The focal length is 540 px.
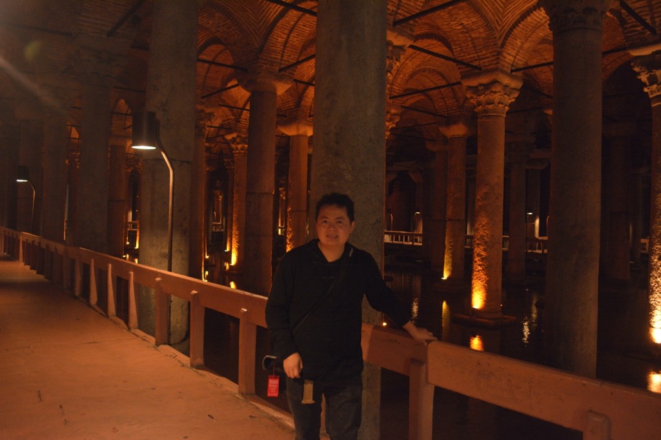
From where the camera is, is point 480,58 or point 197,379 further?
point 480,58

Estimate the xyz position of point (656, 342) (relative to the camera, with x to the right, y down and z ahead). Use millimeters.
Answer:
(5209, 1967, 8570)

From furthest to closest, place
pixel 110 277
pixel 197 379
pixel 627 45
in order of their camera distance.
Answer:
pixel 627 45 > pixel 110 277 > pixel 197 379

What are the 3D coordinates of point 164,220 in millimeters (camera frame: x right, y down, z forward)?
(-2078, 4, 6723)

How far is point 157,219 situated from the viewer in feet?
21.9

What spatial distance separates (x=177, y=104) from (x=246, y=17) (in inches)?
246

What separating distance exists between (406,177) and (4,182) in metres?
23.0

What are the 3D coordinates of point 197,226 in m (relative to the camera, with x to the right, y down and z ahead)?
(-3.94, 0.20, 15.83)

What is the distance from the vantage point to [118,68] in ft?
35.3

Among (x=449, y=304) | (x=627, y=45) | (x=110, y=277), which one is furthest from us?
(x=449, y=304)

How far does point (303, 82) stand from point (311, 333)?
1216cm

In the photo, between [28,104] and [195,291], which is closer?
[195,291]

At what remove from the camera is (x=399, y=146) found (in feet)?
95.9

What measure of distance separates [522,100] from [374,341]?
649 inches

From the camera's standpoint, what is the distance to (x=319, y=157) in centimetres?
327

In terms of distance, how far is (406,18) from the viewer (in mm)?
9734

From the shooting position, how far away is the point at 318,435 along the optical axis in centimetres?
261

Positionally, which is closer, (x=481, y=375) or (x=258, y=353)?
(x=481, y=375)

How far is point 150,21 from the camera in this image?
13.1 m

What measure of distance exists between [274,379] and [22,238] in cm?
1387

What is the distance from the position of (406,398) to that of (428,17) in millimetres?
9160

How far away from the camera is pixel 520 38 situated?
11109mm

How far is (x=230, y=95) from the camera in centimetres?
1855
